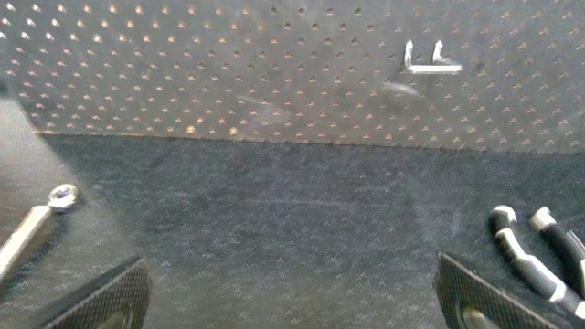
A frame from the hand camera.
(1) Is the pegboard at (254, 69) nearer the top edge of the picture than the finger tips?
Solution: yes
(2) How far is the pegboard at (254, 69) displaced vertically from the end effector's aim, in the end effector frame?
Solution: 0.025 metres up
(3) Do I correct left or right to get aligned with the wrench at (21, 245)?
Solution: left
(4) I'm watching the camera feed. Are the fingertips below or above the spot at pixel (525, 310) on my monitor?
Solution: above
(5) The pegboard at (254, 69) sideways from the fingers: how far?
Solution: 0.049 metres left
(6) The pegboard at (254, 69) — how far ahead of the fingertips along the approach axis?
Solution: 0.247 metres
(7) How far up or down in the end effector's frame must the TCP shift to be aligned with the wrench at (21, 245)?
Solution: 0.094 metres down
